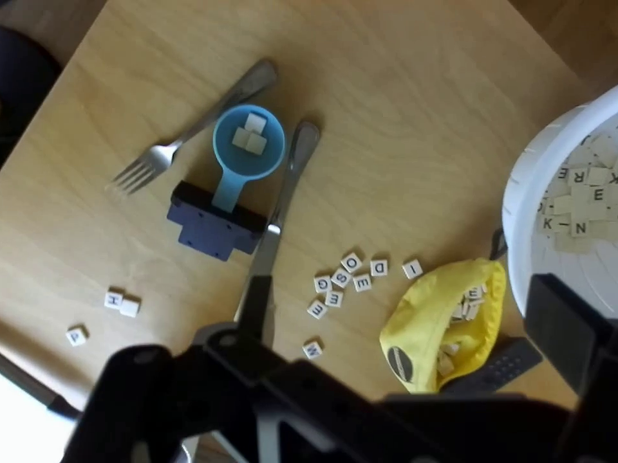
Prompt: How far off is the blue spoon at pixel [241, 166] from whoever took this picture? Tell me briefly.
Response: That's 476 millimeters.

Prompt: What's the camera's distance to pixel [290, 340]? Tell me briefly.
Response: Its depth is about 570 millimeters.

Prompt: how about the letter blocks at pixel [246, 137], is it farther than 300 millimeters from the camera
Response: yes

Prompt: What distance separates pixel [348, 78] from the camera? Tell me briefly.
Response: I'd say 476 millimeters.

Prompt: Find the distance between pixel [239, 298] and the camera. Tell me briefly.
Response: 551 millimeters from the camera.

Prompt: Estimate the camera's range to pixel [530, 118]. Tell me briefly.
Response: I'd say 487 millimeters.

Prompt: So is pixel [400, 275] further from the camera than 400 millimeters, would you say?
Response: yes

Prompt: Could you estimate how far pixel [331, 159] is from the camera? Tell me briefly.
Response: The depth is 503 millimeters.

